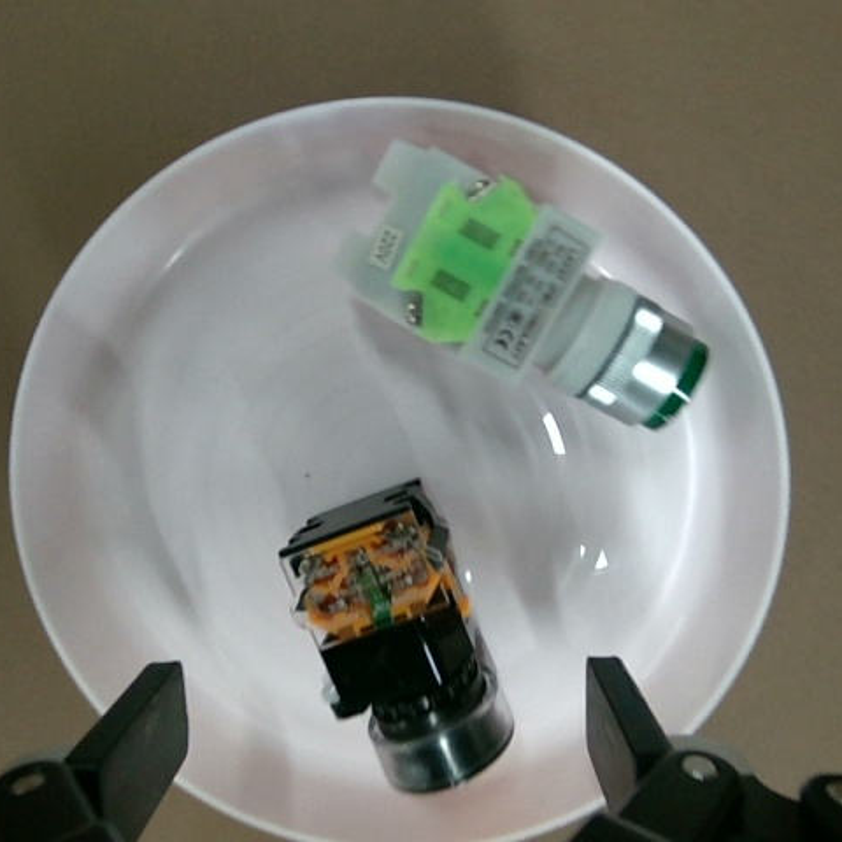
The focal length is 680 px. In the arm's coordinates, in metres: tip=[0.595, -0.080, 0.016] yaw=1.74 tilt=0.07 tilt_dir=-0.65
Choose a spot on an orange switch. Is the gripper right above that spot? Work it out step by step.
Orange switch: at (381, 606)
Where the gripper would land: (385, 670)
Gap right in the picture ≈ 0.000 m
Gap up in the picture ≈ 0.019 m
Picture right, in the arm's axes = (cos(yaw), sin(yaw)) = (cos(1.74), sin(1.74)) = (-0.168, 0.986)
Picture up, in the arm's axes = (-sin(yaw), cos(yaw)) = (-0.986, -0.168)
Move = gap right × picture right + gap up × picture up = 0.000 × (-0.168, 0.986) + 0.019 × (-0.986, -0.168) = (-0.019, -0.003) m
Goal = tip + move = (0.595, -0.080) + (-0.019, -0.003) = (0.576, -0.083) m
Distance to move = √((-0.019)² + (-0.003)²) = 0.019 m
Lined up (within 0.02 m)? 0.019 < 0.02, so yes
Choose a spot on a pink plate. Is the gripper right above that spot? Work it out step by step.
Pink plate: at (179, 437)
Where the gripper would land: (385, 670)
Gap right in the picture ≈ -0.055 m
Gap up in the picture ≈ 0.054 m
Picture right, in the arm's axes = (cos(yaw), sin(yaw)) = (cos(1.74), sin(1.74)) = (-0.168, 0.986)
Picture up, in the arm's axes = (-sin(yaw), cos(yaw)) = (-0.986, -0.168)
Move = gap right × picture right + gap up × picture up = -0.055 × (-0.168, 0.986) + 0.054 × (-0.986, -0.168) = (-0.044, -0.063) m
Goal = tip + move = (0.595, -0.080) + (-0.044, -0.063) = (0.551, -0.143) m
Distance to move = √((-0.044)² + (-0.063)²) = 0.077 m
Lined up (within 0.02 m)? 0.077 ≥ 0.02, so no
